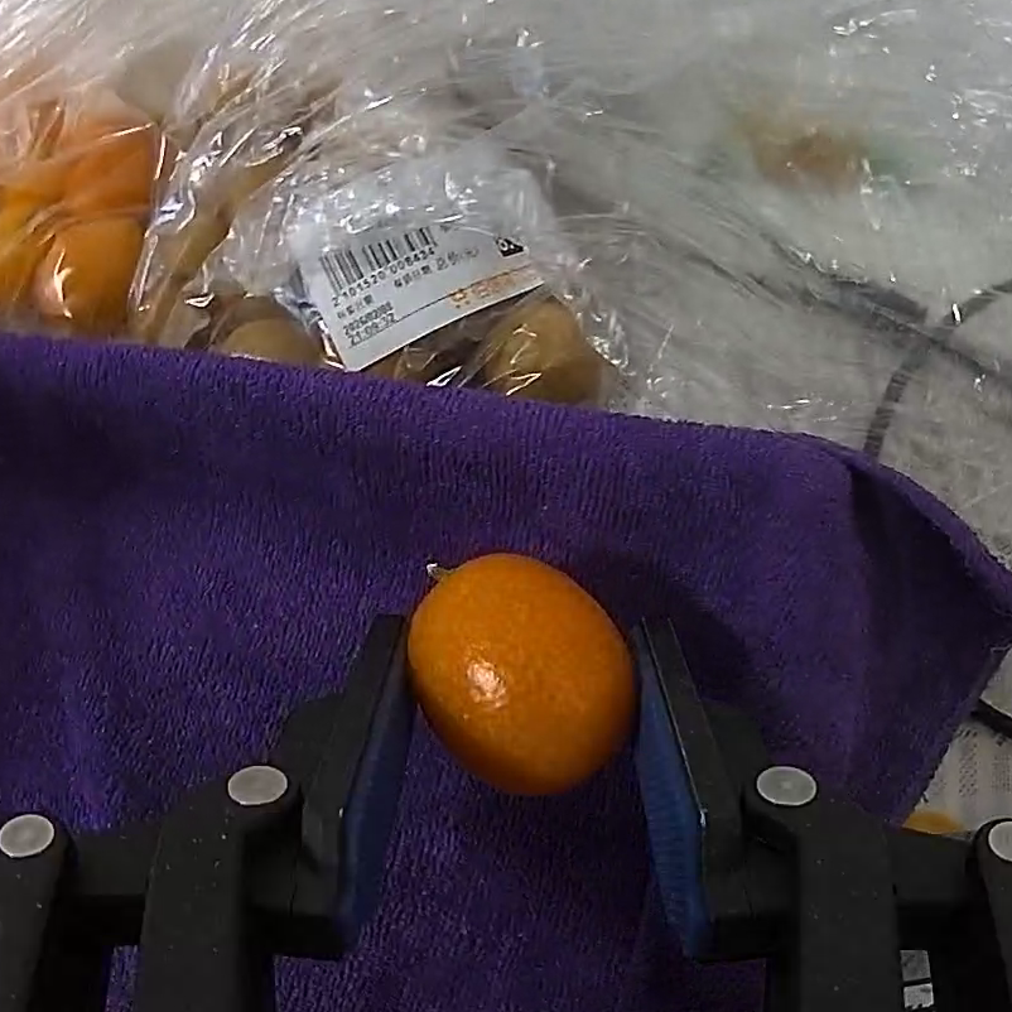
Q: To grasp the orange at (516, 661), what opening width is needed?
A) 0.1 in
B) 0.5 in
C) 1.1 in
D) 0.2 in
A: C
